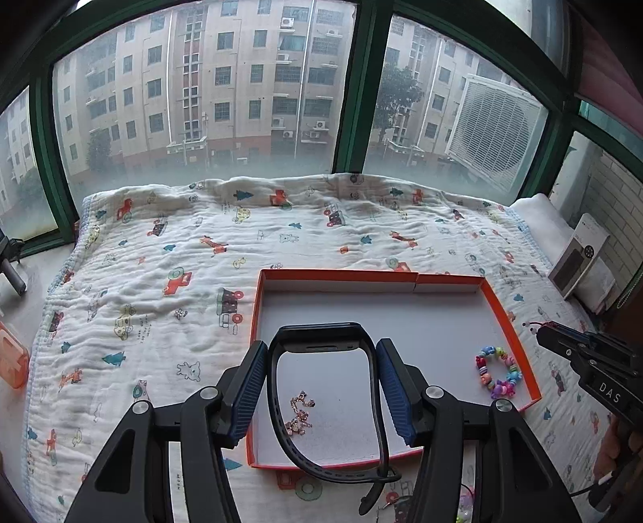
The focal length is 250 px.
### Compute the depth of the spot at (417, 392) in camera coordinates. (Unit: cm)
approx. 7.2 cm

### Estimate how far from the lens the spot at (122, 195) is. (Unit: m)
approx. 0.304 m

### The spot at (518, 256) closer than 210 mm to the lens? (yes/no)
no

